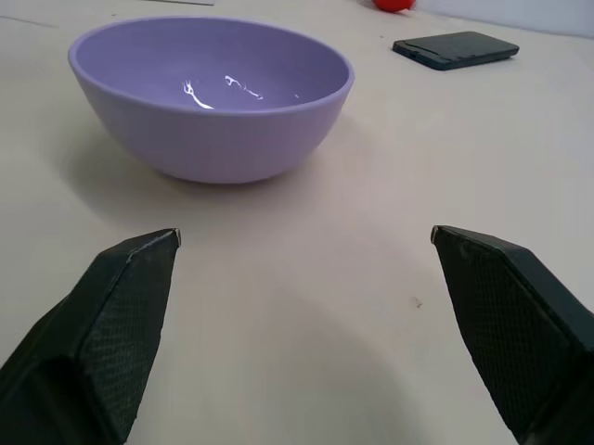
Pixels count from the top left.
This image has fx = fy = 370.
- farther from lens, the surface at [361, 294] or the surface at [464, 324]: the surface at [361, 294]
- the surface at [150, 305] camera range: 7.9 cm
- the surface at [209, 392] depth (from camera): 11.0 cm
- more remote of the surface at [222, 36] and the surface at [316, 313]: the surface at [222, 36]
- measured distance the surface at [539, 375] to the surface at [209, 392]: 8.7 cm
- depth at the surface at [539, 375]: 6.1 cm
